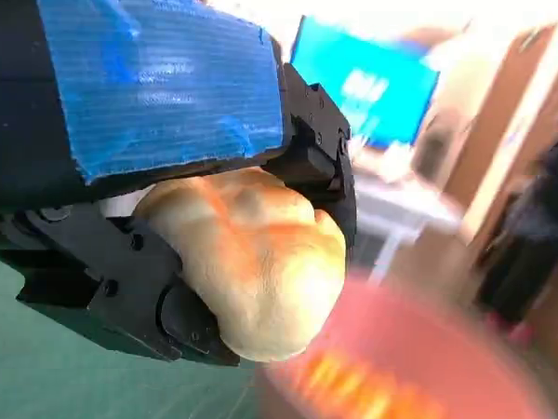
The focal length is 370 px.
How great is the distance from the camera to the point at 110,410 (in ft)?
0.797

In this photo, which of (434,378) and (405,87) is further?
(405,87)

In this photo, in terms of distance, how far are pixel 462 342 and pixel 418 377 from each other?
47mm

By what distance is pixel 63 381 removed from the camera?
252 millimetres

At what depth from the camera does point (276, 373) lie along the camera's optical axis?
212mm

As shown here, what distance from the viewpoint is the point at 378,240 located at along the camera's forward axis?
4.095ft

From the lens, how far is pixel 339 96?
1221 millimetres

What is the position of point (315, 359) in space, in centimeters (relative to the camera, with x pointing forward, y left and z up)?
(28.6, -2.9, -11.8)

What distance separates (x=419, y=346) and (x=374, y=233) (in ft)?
3.139

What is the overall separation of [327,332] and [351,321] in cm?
2.4

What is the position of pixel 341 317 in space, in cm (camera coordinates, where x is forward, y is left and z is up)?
(33.9, -5.8, -10.0)

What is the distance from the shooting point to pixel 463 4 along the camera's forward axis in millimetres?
3558

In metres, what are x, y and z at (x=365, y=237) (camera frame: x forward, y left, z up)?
(1.281, -0.303, -0.099)

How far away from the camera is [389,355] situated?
0.319 meters

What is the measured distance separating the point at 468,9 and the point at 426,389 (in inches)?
169.32

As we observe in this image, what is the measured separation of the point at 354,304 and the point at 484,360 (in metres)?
0.112

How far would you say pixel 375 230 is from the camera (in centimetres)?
120.4

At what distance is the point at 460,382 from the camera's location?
27.7 cm

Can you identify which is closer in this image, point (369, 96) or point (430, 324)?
point (430, 324)

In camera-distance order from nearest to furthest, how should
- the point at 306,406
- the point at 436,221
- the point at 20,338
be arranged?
the point at 306,406 → the point at 20,338 → the point at 436,221

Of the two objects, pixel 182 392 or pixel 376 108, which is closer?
pixel 182 392

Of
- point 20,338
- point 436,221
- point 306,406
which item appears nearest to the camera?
point 306,406

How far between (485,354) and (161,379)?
0.251 m
